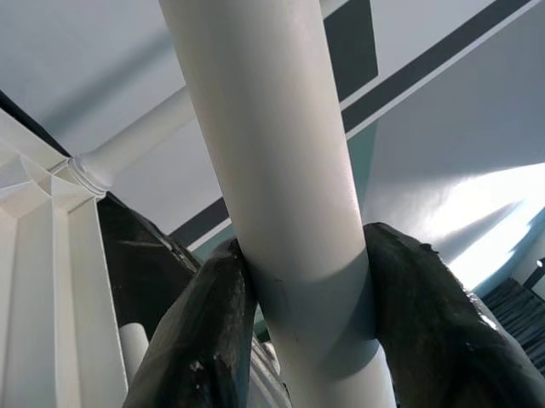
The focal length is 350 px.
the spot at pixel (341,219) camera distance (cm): 7.7
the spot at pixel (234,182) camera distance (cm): 7.6
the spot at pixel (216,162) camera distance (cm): 7.8
